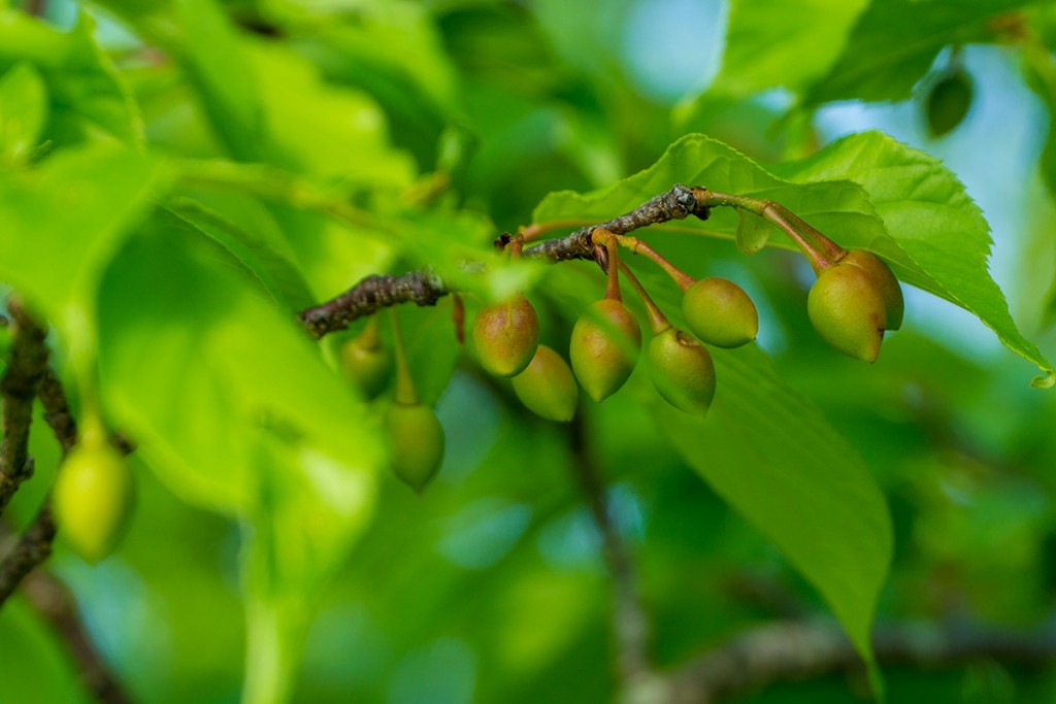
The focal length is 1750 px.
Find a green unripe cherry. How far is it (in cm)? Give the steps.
Location: (93, 498)
Endpoints: (91, 563), (95, 437)
Size in pixels = sqrt((95 - 91)^2 + (563 - 437)^2) = 126 px
Real size: about 1.2 cm
Depth = focal length * real size / size in pixels = 1750 * 1.2 / 126 = 16.7 cm
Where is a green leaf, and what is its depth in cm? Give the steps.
Location: (791, 484)
Endpoints: (715, 352), (870, 659)
Size in pixels = sqrt((870 - 715)^2 + (659 - 352)^2) = 344 px
Real size: about 4.4 cm
Depth = focal length * real size / size in pixels = 1750 * 4.4 / 344 = 22.4 cm
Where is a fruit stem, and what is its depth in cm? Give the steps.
Location: (783, 221)
Endpoints: (694, 188), (842, 258)
Size in pixels = sqrt((842 - 694)^2 + (258 - 188)^2) = 164 px
Real size: about 1.7 cm
Depth = focal length * real size / size in pixels = 1750 * 1.7 / 164 = 18.1 cm
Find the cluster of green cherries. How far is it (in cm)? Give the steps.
Location: (616, 344)
Endpoints: (370, 395), (898, 290)
Size in pixels = sqrt((898 - 370)^2 + (395 - 290)^2) = 538 px
Real size: about 5.8 cm
Depth = focal length * real size / size in pixels = 1750 * 5.8 / 538 = 18.9 cm
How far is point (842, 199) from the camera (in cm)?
18.2
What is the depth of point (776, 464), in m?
0.221
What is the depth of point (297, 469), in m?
0.178
